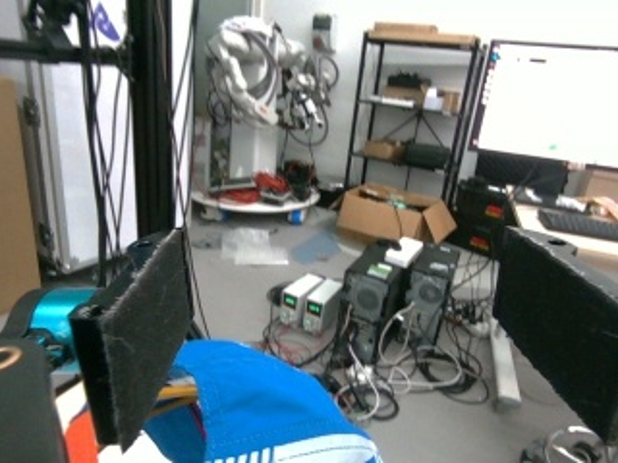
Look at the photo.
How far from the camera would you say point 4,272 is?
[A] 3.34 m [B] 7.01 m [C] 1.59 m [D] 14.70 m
C
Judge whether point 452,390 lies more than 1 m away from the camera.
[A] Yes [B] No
A
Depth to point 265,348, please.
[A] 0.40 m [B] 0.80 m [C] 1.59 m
C
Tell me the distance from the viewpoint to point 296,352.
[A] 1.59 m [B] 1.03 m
A
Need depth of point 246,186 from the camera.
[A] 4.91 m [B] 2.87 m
B
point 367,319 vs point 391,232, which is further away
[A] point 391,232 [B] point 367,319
A
